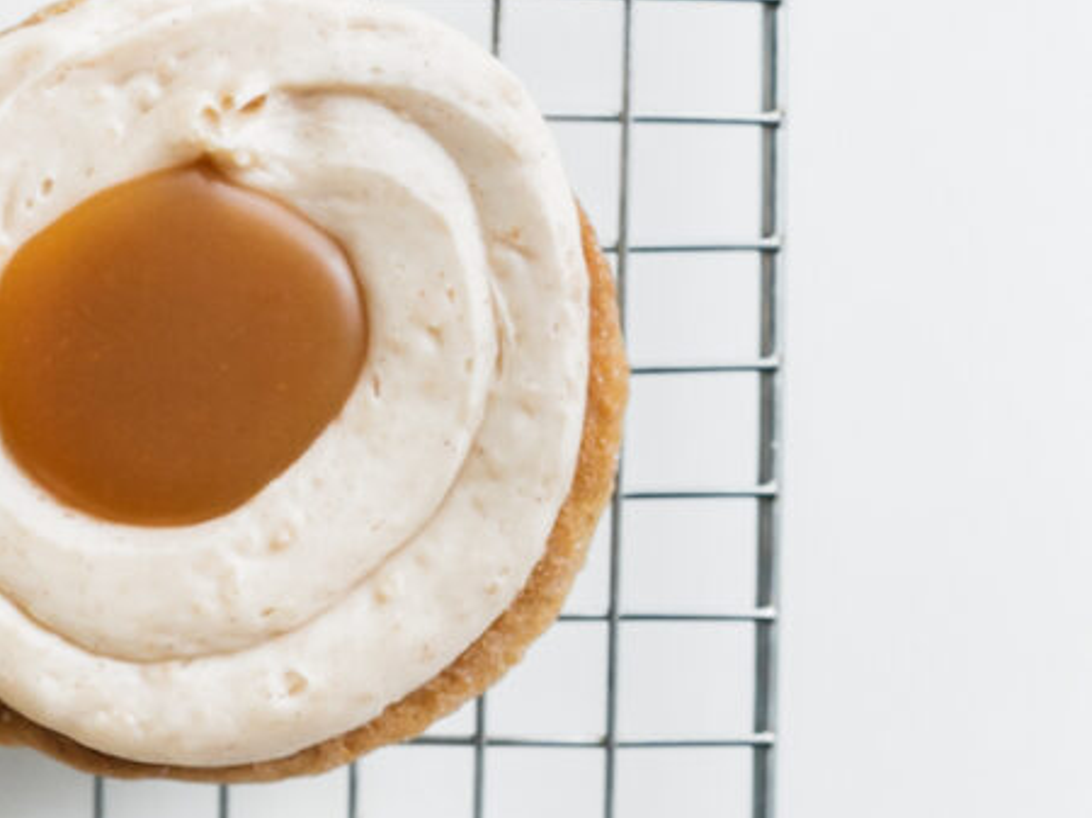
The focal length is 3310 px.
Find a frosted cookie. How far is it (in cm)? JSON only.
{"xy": [207, 382], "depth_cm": 30.6}
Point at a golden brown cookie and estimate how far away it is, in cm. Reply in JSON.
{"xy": [6, 719], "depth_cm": 31.4}
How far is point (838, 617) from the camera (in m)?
0.343
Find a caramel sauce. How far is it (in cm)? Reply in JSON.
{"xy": [171, 345], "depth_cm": 30.6}
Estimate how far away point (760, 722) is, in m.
0.331
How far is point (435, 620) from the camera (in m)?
0.306
